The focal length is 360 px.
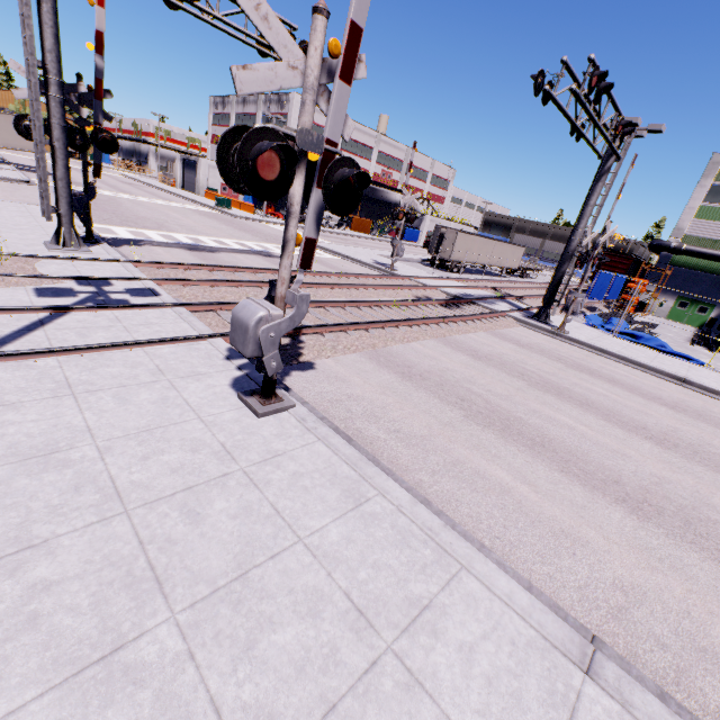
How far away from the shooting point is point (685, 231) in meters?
35.1

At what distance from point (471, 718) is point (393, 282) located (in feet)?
63.0

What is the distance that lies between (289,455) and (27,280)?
8.30 m

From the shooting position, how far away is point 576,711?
2.88m

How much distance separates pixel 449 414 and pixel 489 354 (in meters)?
5.43

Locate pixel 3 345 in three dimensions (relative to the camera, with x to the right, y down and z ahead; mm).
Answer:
(-5764, -228, 5828)

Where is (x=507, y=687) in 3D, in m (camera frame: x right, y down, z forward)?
(1.20, 2.66, 2.92)

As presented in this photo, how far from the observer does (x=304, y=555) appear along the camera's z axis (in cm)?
361

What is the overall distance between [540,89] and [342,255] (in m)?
16.6

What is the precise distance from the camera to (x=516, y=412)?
8484 mm

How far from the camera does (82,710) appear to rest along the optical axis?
2.28 m

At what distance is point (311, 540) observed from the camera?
3.78 metres

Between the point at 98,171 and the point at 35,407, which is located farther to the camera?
the point at 98,171

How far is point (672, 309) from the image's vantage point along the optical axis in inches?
1438

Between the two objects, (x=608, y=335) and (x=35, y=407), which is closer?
(x=35, y=407)

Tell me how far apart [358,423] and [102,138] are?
13.5m

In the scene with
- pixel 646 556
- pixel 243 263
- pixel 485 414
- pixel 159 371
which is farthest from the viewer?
pixel 243 263

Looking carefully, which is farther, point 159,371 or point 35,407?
point 159,371

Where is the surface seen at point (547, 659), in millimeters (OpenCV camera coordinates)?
(1663, 2661, 3195)

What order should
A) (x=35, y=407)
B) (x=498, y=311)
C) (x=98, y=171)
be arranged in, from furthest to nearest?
(x=498, y=311), (x=98, y=171), (x=35, y=407)

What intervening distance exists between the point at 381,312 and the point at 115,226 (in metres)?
14.9

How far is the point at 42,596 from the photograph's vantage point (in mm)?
2793

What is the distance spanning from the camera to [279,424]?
552cm
